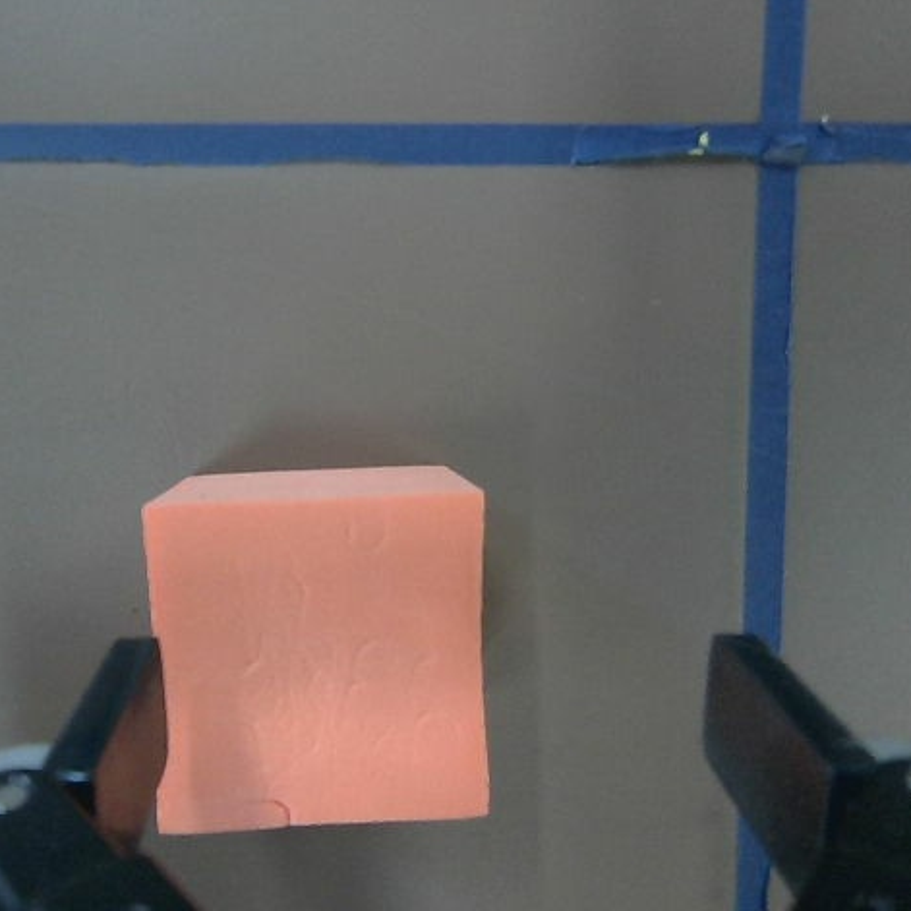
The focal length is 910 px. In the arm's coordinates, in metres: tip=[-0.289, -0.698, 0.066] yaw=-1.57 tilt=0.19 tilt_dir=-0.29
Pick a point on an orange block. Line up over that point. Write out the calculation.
Orange block: pixel (316, 650)
Going straight down, the gripper lands at: (432, 661)
Gap right in the picture ≈ -0.021 m
Gap up in the picture ≈ 0.003 m
Picture right, in the arm's axes = (cos(yaw), sin(yaw)) = (cos(-1.57), sin(-1.57)) = (0.001, -1.000)
Picture up, in the arm's axes = (-sin(yaw), cos(yaw)) = (1.000, 0.001)
Move = gap right × picture right + gap up × picture up = -0.021 × (0.001, -1.000) + 0.003 × (1.000, 0.001) = (0.003, 0.021) m
New position = tip + move = (-0.289, -0.698) + (0.003, 0.021) = (-0.286, -0.677) m
Length of the move = √(0.003² + 0.021²) = 0.021 m
Lined up before the move (within 0.02 m)? 0.021 ≥ 0.02, so no
